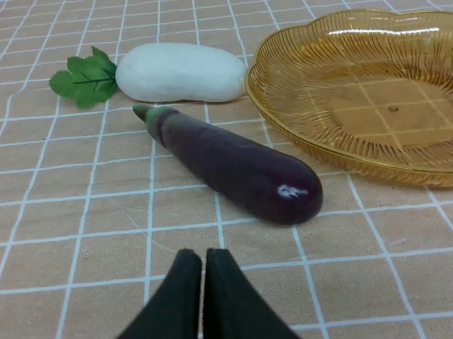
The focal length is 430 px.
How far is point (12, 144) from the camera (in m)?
0.370
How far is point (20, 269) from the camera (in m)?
0.267
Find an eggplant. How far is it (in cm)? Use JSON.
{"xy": [269, 184], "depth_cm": 24.5}
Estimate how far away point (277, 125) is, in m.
0.307
